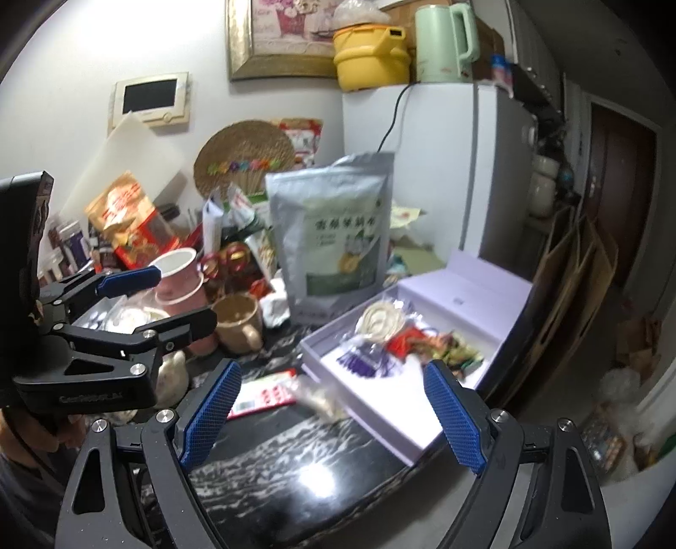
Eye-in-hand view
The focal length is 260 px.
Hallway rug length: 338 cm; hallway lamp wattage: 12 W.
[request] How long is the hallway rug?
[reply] The hallway rug is 338 cm long.
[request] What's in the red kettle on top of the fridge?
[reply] The kettle-like jug on top of the fridge is light green, not red, and its contents can't be seen.
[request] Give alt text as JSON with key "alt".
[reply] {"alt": "Black gripper jaws with blue pads over a cluttered table in a home, near a refrigerator"}
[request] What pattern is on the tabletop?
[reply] The black tabletop has white, marble-like veins and streaks.
[request] Which would the camera see as farther away: the open box at pixel (x=380, y=416) or point (x=365, y=104)?
[reply] point (x=365, y=104)
